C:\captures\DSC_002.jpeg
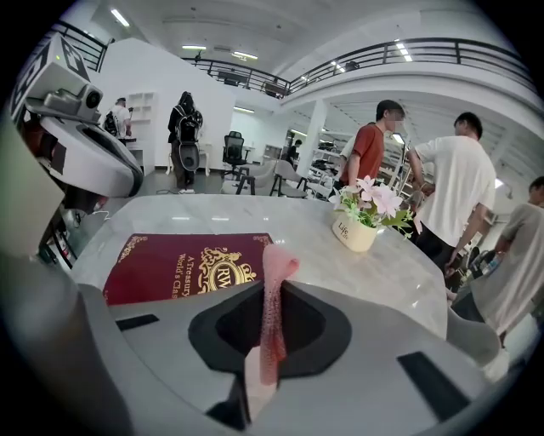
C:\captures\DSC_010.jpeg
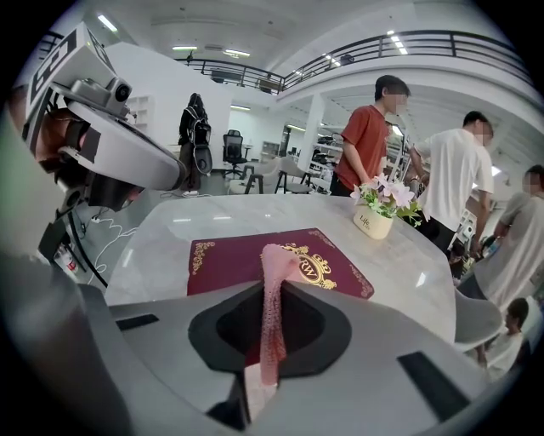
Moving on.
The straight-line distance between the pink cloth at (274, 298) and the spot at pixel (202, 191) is 2.469 m.
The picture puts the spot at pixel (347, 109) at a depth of 2.879 m.
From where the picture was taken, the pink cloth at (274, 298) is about 0.087 m away.
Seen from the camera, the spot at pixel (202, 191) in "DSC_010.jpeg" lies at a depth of 2.122 m.
